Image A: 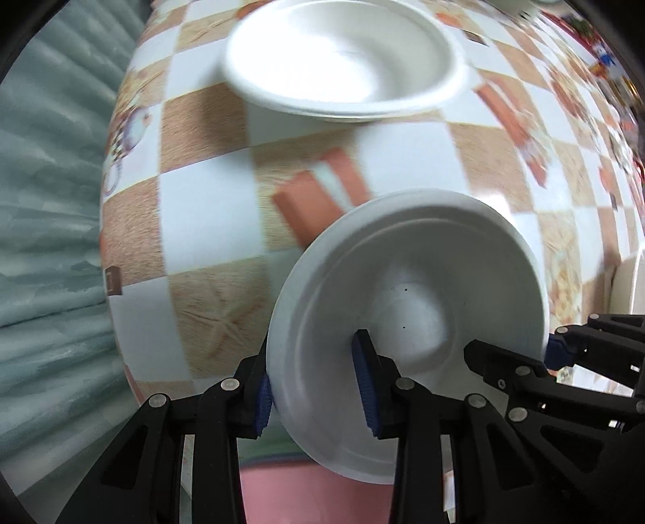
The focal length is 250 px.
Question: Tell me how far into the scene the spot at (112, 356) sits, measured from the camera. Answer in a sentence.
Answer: The estimated depth of the spot at (112, 356) from the camera is 12.6 cm.

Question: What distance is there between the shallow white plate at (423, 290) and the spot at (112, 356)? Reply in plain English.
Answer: Straight-line distance, the shallow white plate at (423, 290) to the spot at (112, 356): 21.1 cm.

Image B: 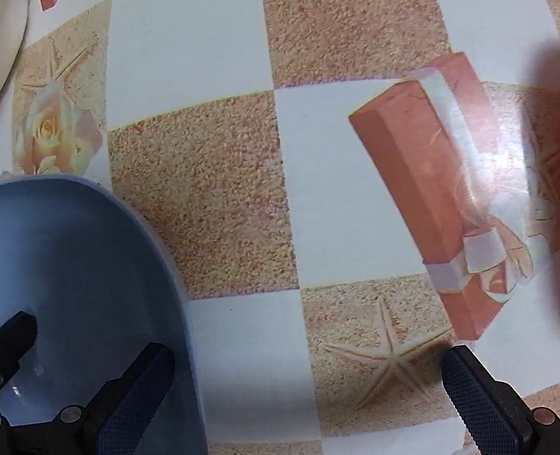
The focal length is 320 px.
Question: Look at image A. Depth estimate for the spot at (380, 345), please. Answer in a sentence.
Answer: Looking through the camera, the spot at (380, 345) is about 12.2 cm away.

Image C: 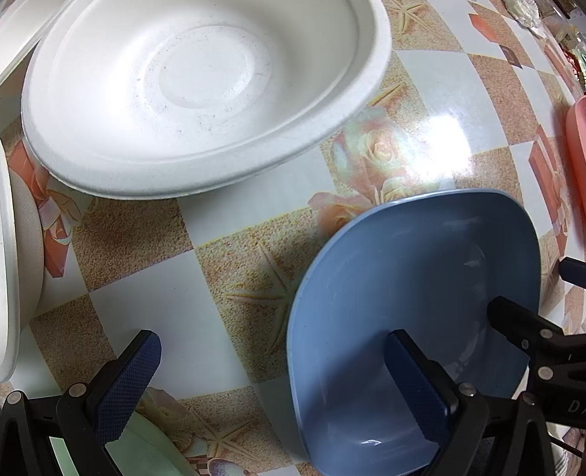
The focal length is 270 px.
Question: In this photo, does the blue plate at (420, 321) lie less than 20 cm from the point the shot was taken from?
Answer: Yes

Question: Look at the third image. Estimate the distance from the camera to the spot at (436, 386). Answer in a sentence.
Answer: The camera sees the spot at (436, 386) at a depth of 6.5 cm.

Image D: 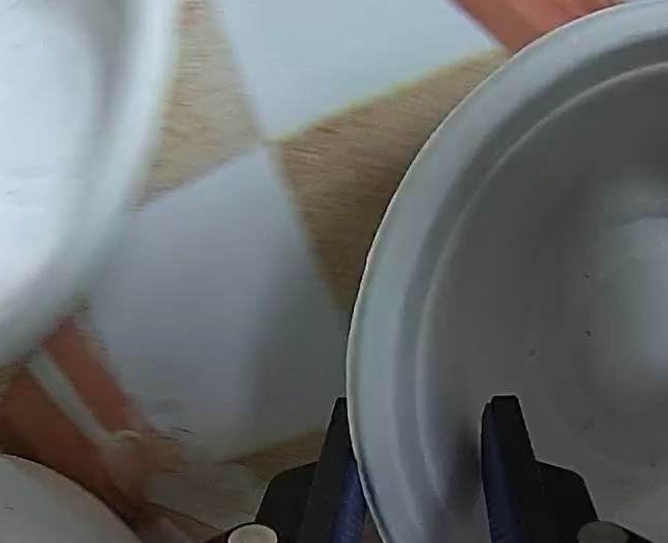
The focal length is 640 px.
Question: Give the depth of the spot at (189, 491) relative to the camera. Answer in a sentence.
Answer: From the lens, the spot at (189, 491) is about 15.2 cm away.

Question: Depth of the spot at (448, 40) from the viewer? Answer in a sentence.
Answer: From the viewpoint of this photo, the spot at (448, 40) is 13.1 cm away.

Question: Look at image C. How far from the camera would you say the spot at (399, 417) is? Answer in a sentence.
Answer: The spot at (399, 417) appears at a camera distance of 11.6 cm.

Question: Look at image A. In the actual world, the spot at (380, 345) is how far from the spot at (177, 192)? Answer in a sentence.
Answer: The estimated distance from the spot at (177, 192) to the spot at (380, 345) is 14.5 cm.

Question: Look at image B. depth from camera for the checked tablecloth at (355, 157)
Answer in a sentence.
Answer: The picture puts the checked tablecloth at (355, 157) at a depth of 11.1 cm.

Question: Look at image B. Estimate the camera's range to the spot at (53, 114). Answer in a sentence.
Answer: The spot at (53, 114) sits 12.2 cm from the camera.

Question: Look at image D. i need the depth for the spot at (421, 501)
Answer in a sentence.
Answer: The spot at (421, 501) has a depth from the camera of 9.8 cm.

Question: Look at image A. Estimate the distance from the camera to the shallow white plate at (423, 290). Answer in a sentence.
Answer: The camera's distance to the shallow white plate at (423, 290) comes out to 12.0 cm.

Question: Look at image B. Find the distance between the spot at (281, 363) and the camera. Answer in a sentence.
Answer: From where the picture was taken, the spot at (281, 363) is about 12.1 cm away.

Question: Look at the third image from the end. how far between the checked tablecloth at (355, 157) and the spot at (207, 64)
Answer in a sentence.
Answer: The distance of the checked tablecloth at (355, 157) from the spot at (207, 64) is about 6.8 cm.

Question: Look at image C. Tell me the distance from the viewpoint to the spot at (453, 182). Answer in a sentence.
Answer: Seen from the camera, the spot at (453, 182) lies at a depth of 12.2 cm.

